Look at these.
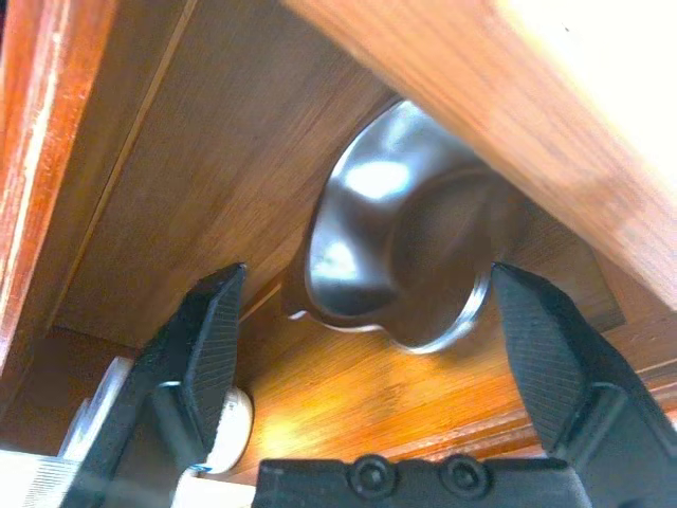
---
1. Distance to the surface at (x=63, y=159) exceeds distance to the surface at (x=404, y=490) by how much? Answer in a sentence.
Relative to the surface at (x=404, y=490), the surface at (x=63, y=159) is further back by 0.046 m.
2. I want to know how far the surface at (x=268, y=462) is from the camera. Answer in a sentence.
From the lens, the surface at (x=268, y=462) is about 0.066 m away.
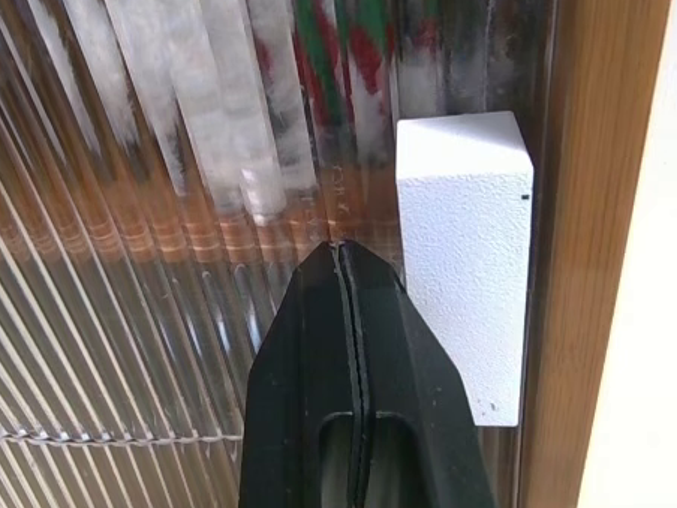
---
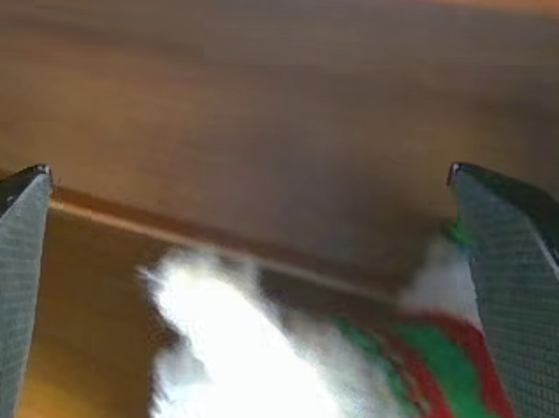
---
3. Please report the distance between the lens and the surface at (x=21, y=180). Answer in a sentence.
The surface at (x=21, y=180) lies at roughly 0.103 m from the camera.
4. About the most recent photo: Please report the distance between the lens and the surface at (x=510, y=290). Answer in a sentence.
The photo places the surface at (x=510, y=290) at a depth of 0.099 m.
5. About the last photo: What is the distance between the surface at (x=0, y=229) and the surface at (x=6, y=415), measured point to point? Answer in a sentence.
A string stretched from the surface at (x=0, y=229) to the surface at (x=6, y=415) would measure 0.023 m.
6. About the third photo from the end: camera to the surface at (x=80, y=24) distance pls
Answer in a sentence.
Relative to the camera, the surface at (x=80, y=24) sits at a depth of 0.083 m.
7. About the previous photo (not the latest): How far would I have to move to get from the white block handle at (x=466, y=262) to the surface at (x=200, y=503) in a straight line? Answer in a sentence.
The white block handle at (x=466, y=262) and the surface at (x=200, y=503) sit about 0.113 m from each other.
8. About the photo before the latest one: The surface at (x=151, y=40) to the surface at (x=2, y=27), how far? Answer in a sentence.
The real-world distance between the surface at (x=151, y=40) and the surface at (x=2, y=27) is approximately 0.026 m.
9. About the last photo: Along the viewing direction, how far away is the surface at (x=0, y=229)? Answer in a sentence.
Along the camera's viewing axis, the surface at (x=0, y=229) is 0.087 m out.
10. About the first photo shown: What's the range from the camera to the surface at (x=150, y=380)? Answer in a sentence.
By my estimate, the surface at (x=150, y=380) is 0.071 m from the camera.
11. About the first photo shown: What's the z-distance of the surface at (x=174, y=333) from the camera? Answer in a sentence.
The depth of the surface at (x=174, y=333) is 0.082 m.
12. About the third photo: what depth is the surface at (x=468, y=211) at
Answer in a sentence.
Looking through the camera, the surface at (x=468, y=211) is about 0.114 m away.
